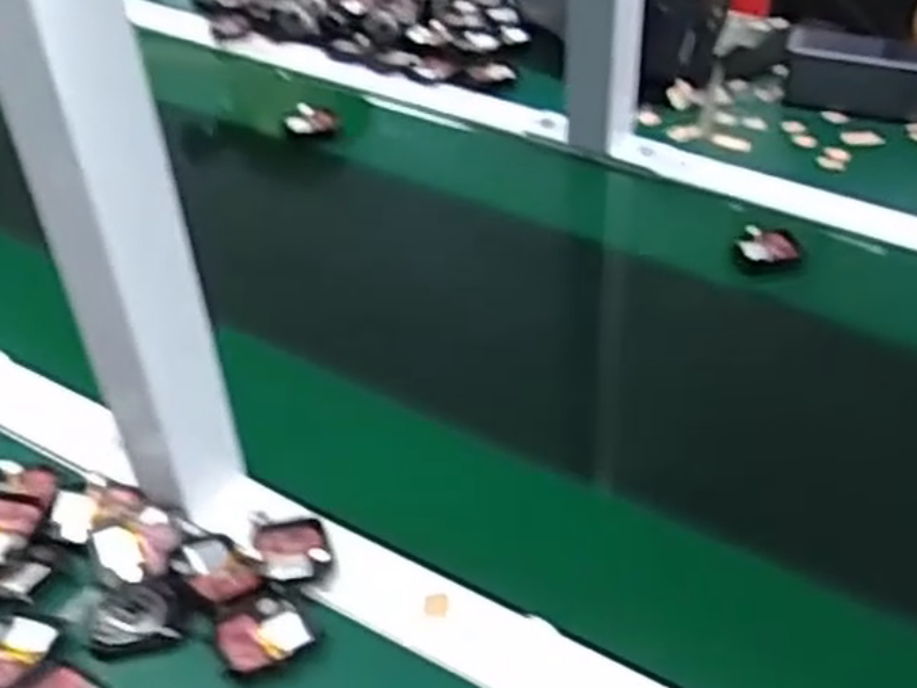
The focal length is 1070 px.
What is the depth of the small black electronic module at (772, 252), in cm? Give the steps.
Edges: (732, 249), (802, 249)
True span ≈ 4.9 cm
Apparent span = 802 - 732 = 70 px
Distance = focal length · true span / apparent span = 1070 · 4.9 / 70 = 74.9 cm
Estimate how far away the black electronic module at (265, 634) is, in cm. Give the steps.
Edges: (220, 659), (302, 611)
True span ≈ 4.4 cm
Apparent span = √((302 - 220)² + (659 - 611)²) = 95 px
Distance = focal length · true span / apparent span = 1070 · 4.4 / 95 = 49.6 cm
